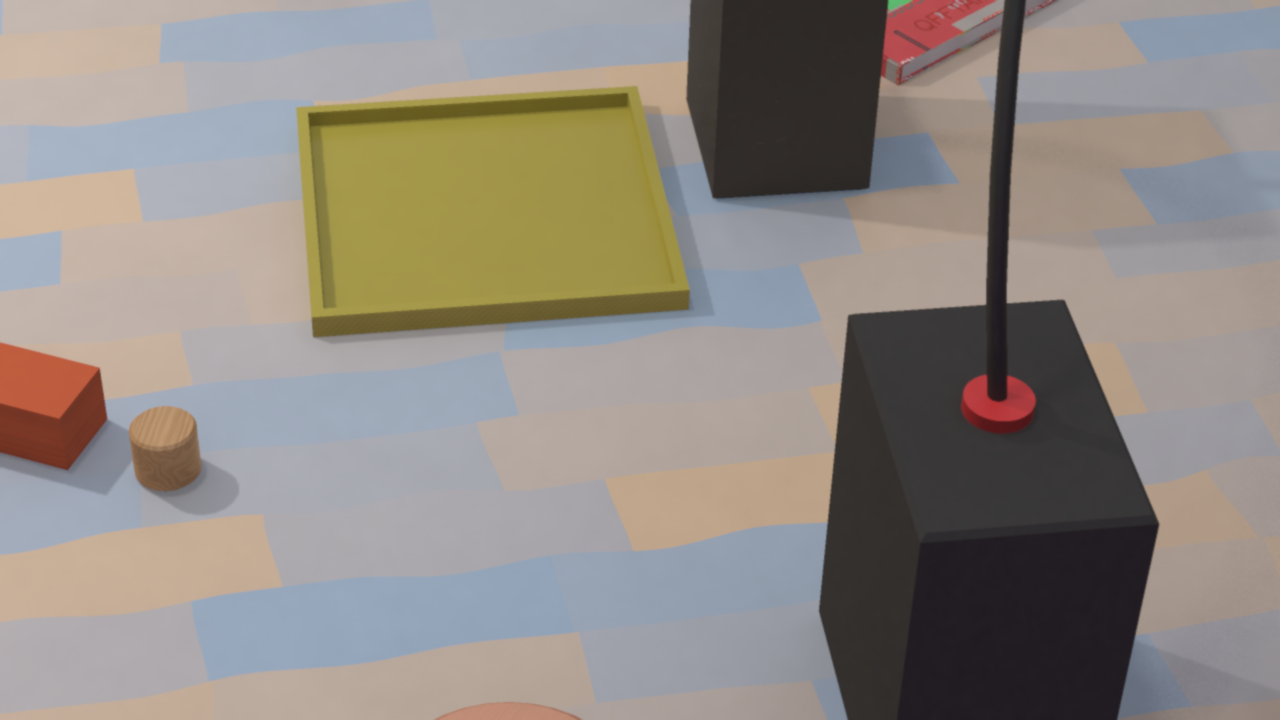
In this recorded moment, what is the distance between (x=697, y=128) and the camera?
3.652ft

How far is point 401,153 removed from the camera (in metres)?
1.102

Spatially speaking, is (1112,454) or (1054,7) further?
(1054,7)

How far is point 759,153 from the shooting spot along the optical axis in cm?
107.2

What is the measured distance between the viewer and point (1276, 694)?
87.3 centimetres

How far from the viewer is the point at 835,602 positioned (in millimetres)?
863

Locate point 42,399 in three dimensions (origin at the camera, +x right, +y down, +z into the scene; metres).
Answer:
(-0.222, 0.015, 0.937)

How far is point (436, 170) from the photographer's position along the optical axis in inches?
43.02

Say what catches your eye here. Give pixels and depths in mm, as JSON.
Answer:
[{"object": "tray", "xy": [484, 212], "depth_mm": 1070}]

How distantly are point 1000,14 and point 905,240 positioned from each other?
178 mm

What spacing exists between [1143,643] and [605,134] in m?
0.359

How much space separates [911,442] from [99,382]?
34.7 centimetres

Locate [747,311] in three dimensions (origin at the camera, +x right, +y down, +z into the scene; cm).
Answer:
(4.4, -2.0, 102.8)

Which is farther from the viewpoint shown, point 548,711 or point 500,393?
point 500,393

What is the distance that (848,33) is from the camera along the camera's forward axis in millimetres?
1039

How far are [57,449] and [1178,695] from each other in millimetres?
418

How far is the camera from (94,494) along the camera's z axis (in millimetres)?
936

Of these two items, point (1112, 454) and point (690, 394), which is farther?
point (690, 394)
